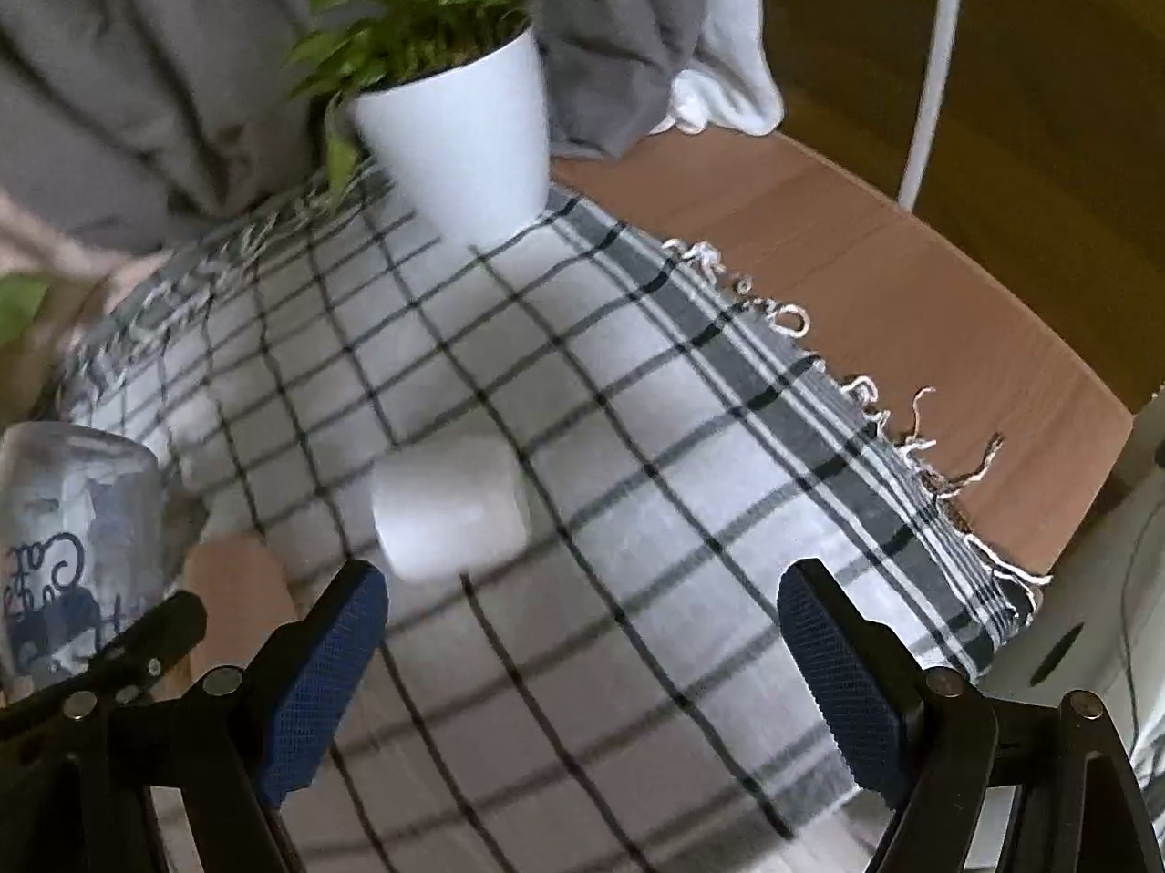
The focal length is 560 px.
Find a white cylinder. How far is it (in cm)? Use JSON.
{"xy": [452, 512], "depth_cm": 24.6}
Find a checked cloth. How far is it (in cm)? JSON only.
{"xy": [579, 734], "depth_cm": 23.5}
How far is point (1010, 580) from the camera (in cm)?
22.5
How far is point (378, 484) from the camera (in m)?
0.25
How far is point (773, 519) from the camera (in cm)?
27.3
